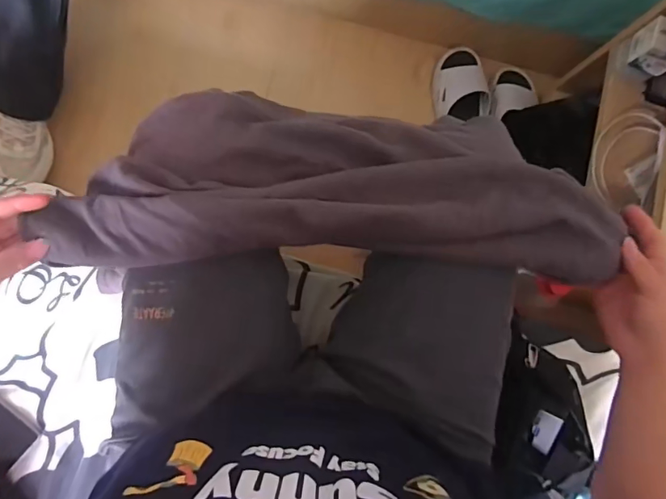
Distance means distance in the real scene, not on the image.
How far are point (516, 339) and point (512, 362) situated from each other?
3.8cm

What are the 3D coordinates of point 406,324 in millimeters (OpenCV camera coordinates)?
(74, 75, 447)

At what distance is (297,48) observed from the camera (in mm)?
971

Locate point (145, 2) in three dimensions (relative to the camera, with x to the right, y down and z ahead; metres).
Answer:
(-0.395, -0.520, 0.944)

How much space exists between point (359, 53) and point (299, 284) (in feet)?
2.062

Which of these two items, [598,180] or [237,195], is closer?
[237,195]

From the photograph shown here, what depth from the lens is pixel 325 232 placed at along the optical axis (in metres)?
0.406

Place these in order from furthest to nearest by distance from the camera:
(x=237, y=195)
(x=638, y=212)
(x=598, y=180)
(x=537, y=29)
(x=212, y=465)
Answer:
(x=537, y=29) > (x=598, y=180) > (x=638, y=212) > (x=237, y=195) > (x=212, y=465)

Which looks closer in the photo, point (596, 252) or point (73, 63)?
point (596, 252)

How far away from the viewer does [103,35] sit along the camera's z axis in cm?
96.7

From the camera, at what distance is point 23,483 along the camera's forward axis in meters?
0.569

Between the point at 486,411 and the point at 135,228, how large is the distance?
15.03 inches

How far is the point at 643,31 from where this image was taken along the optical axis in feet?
2.367

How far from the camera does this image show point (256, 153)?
1.390 ft

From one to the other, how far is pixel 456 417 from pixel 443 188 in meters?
0.223

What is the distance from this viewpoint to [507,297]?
0.459 meters

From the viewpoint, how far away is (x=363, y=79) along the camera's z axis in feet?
3.311

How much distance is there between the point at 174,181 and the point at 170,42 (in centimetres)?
74.1

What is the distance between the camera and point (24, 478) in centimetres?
56.5

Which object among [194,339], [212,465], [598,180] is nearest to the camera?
[212,465]

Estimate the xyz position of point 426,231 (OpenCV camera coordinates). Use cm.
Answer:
(8.7, -1.7, 41.9)

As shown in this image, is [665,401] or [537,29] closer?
[665,401]
